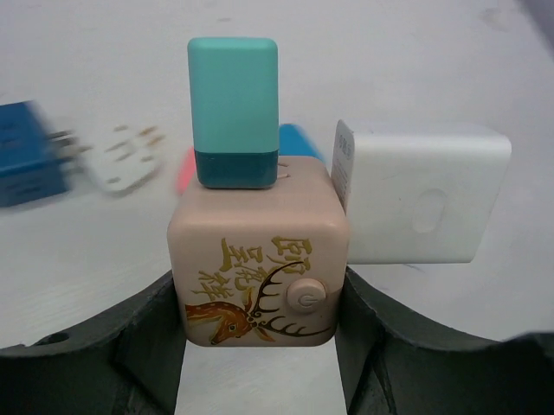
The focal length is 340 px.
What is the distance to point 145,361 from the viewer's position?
9.0 cm

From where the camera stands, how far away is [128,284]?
11.59 inches

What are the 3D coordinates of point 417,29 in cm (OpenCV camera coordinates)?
(20.7, -27.6, 51.1)

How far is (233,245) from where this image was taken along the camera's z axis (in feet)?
0.329

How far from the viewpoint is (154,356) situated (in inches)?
3.79

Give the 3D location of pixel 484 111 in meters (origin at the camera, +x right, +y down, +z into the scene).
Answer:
(0.297, -0.145, 0.491)

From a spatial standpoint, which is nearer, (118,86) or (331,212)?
(331,212)

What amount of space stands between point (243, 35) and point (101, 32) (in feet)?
0.528

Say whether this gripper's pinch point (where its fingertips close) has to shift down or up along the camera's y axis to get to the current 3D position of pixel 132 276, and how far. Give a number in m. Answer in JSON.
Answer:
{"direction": "down", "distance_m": 0.034}

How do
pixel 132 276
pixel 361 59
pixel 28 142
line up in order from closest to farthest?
pixel 28 142 → pixel 132 276 → pixel 361 59

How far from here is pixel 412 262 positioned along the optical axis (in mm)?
131

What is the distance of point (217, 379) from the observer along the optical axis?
0.948 ft

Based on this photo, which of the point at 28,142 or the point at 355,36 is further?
the point at 355,36

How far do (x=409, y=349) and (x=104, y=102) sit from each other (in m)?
0.373

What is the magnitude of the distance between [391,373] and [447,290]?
348 mm

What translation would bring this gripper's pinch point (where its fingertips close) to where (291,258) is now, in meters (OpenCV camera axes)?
(0.011, -0.010, -0.046)

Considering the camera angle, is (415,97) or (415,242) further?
(415,97)

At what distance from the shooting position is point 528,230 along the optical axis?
43.8 centimetres

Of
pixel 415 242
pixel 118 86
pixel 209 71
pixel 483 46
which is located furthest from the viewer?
pixel 483 46

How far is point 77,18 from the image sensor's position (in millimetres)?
366

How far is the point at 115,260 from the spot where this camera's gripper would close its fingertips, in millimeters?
206

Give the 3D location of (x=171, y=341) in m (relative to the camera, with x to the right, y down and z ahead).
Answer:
(-0.037, 0.044, 0.112)

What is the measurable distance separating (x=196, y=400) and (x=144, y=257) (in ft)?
0.429

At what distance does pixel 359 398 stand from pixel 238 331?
0.043m

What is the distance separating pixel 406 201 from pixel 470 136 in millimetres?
31

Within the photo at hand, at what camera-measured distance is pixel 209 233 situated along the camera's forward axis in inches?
3.88

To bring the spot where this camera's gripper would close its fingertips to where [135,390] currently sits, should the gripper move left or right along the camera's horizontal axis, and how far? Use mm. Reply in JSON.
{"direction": "left", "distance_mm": 29}
